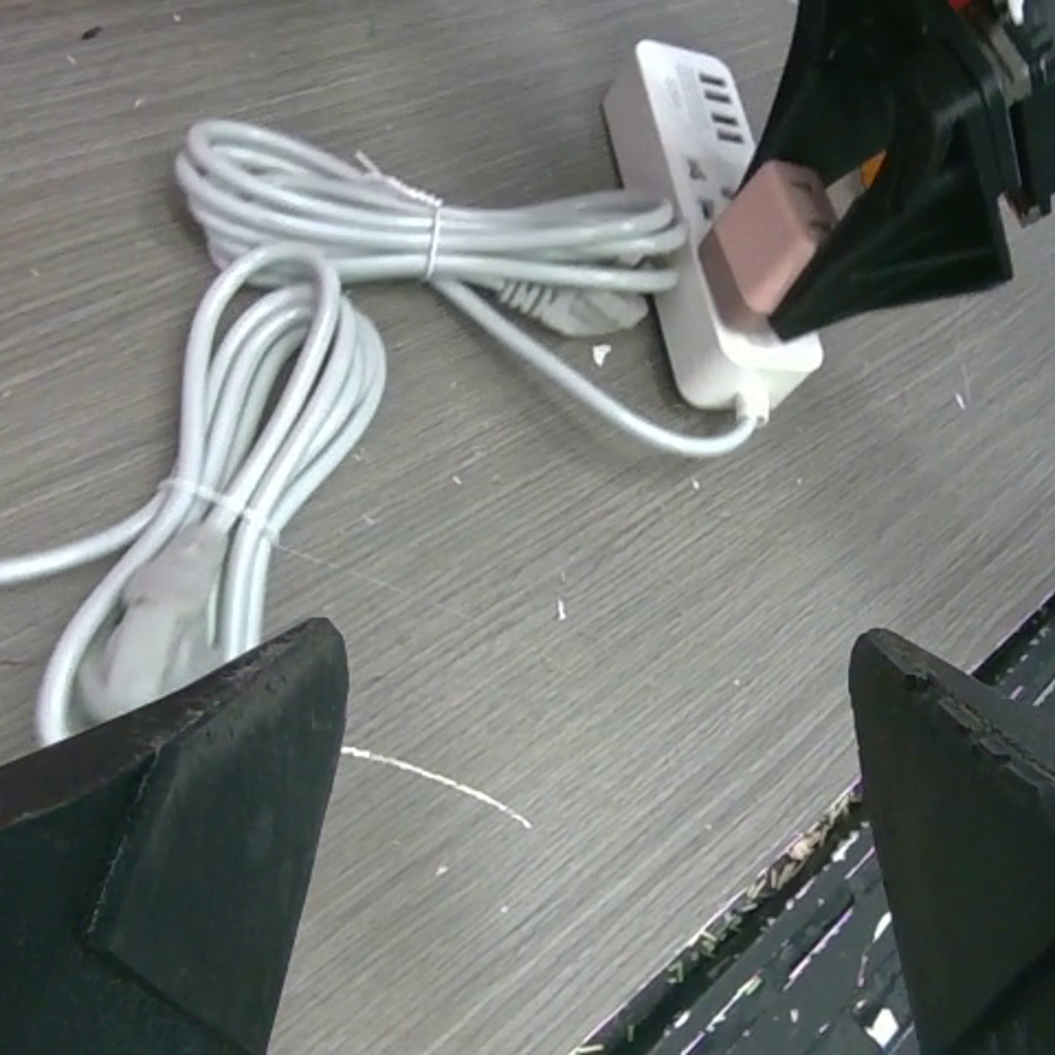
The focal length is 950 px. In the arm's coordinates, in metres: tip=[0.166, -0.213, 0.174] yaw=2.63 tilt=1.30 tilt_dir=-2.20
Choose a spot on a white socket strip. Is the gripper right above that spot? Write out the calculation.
White socket strip: at (671, 100)
Spot straight below the gripper: (385, 785)
Offset right in the image ≈ 0.081 m
Offset up in the image ≈ 0.272 m
Image right, in the arm's axes = (cos(yaw), sin(yaw)) = (cos(2.63), sin(2.63)) = (-0.872, 0.490)
Image up, in the arm's axes = (-sin(yaw), cos(yaw)) = (-0.490, -0.872)
Move = offset right * image right + offset up * image up = 0.081 * (-0.872, 0.490) + 0.272 * (-0.490, -0.872) = (-0.204, -0.197) m
Goal = tip + move = (0.166, -0.213) + (-0.204, -0.197) = (-0.038, -0.410) m
Distance to move = sqrt((-0.204)^2 + (-0.197)^2) = 0.284 m
Lined up (within 0.02 m)? 0.284 >= 0.02, so no
